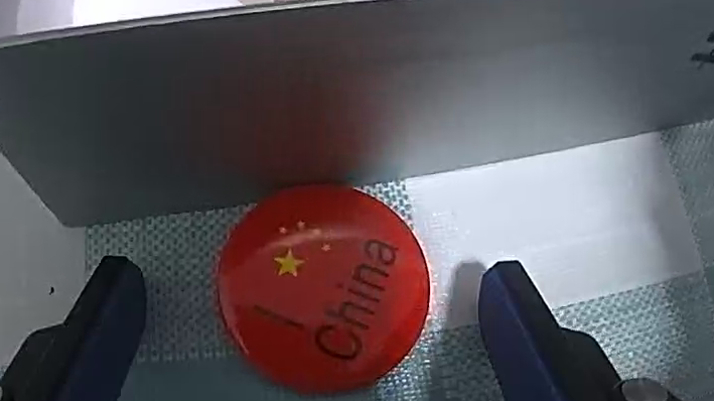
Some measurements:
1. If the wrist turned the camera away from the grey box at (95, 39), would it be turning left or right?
right
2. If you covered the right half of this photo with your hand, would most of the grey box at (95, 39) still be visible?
yes
